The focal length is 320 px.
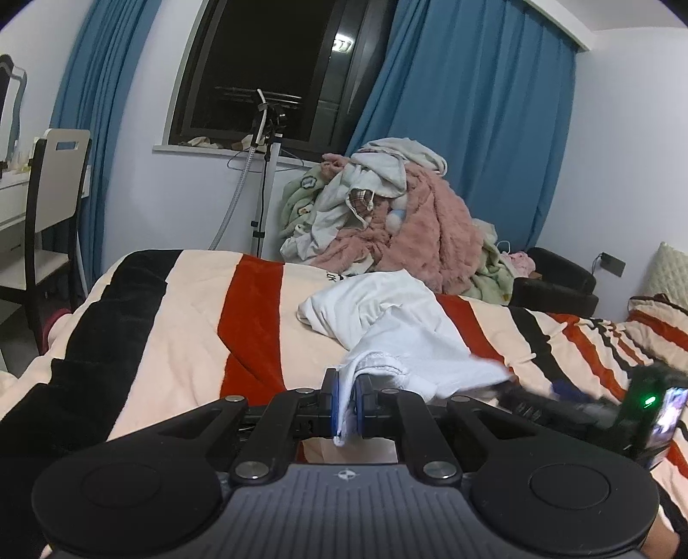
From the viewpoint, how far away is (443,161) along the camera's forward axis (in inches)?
52.07

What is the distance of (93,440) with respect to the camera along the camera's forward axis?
181mm

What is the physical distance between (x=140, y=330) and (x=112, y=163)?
1.572 meters

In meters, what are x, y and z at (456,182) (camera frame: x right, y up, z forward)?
(0.635, 0.687, 1.695)

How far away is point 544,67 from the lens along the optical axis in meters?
1.395

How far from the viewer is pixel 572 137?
1581 mm

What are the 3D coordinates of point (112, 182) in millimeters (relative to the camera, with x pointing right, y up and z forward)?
(-1283, 648, 1307)

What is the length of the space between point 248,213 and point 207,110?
682 mm

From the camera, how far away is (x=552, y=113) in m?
1.550

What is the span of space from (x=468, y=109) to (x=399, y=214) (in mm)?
945

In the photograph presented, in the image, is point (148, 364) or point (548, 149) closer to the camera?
point (148, 364)

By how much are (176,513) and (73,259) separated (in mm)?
1635

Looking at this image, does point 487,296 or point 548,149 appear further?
point 548,149

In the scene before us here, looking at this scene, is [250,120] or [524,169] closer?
[250,120]

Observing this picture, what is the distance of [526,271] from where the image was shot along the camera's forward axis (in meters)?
1.527

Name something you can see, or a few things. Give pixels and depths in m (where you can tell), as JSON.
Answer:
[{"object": "white garment", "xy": [387, 318]}, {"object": "stand", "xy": [268, 173], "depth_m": 1.225}, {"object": "striped bed blanket", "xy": [181, 327], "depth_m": 0.362}, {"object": "chair", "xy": [52, 207]}, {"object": "black seat", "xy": [555, 284]}]

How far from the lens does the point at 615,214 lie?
1.318 meters

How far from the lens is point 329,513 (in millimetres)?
49
